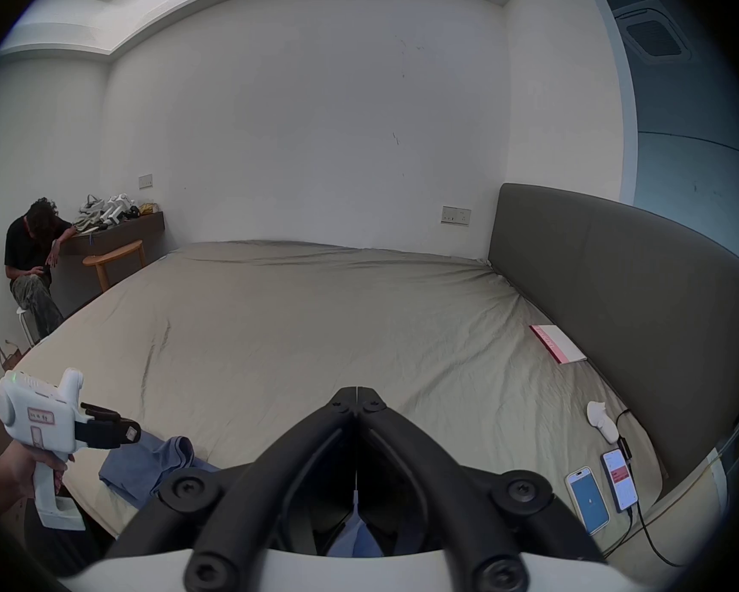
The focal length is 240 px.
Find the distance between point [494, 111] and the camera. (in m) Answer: About 1.025 m.
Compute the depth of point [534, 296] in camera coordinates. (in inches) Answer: About 36.2 in.
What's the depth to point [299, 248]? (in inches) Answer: About 51.4 in.
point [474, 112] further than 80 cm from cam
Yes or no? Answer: Yes.
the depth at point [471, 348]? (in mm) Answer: About 656 mm.
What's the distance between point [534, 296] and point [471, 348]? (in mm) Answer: About 529 mm.
